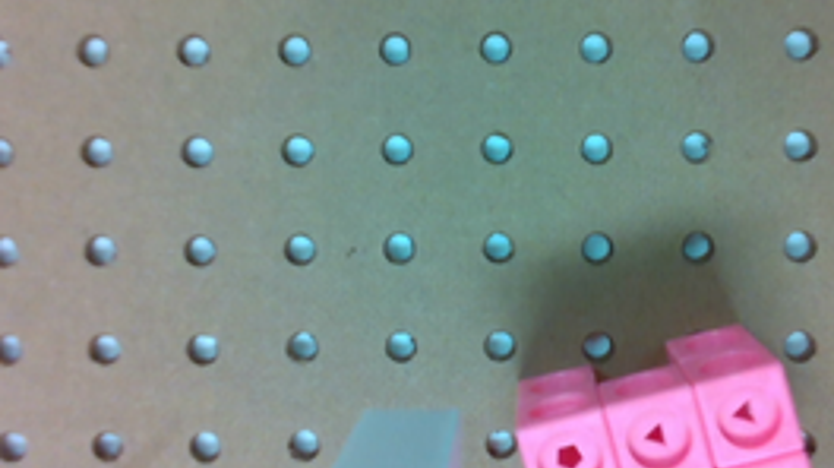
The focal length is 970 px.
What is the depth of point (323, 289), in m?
0.247
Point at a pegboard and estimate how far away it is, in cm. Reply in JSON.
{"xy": [197, 118], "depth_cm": 24.5}
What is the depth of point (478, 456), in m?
0.249
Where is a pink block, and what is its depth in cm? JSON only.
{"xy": [563, 434], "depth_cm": 20.8}
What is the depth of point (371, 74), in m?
0.243
